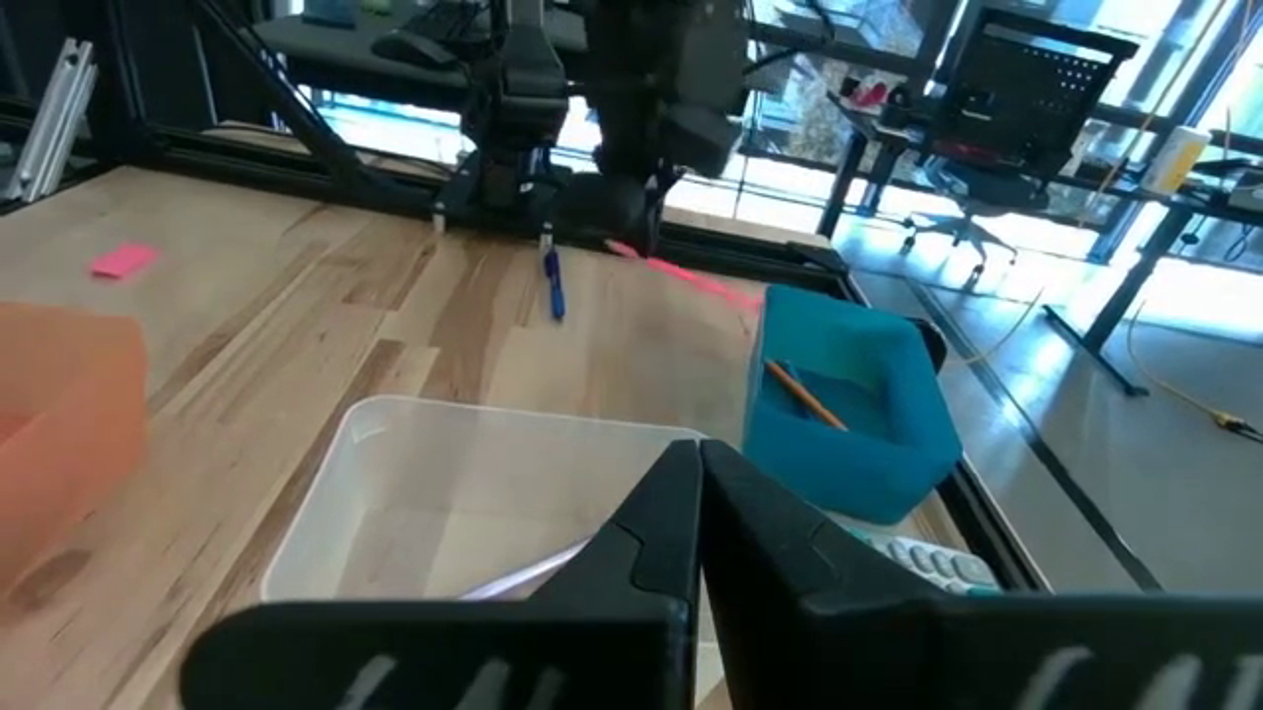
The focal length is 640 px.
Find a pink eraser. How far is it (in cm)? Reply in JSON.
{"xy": [115, 265], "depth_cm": 47.3}
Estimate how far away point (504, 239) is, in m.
0.650
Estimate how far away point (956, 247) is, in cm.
359.3
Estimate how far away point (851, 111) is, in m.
2.486
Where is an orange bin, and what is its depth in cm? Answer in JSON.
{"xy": [72, 352], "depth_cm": 32.6}
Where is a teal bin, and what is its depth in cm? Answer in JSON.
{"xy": [865, 472], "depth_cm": 38.0}
